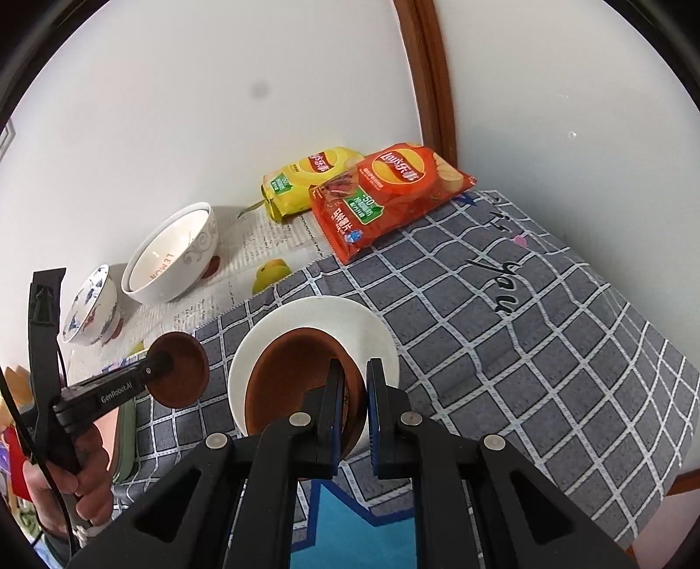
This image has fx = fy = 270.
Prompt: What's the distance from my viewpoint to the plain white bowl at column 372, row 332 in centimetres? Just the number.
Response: 18.4

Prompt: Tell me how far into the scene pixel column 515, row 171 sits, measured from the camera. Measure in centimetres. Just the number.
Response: 36.6

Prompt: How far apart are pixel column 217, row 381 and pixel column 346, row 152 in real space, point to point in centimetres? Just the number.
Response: 37.3

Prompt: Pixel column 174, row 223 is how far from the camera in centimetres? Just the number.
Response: 39.4

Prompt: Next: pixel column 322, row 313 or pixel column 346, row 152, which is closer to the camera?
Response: pixel column 322, row 313

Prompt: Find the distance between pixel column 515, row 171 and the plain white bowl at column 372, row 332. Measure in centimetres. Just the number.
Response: 40.0

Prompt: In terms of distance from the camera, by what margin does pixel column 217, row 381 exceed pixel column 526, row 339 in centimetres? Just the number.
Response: 4.8

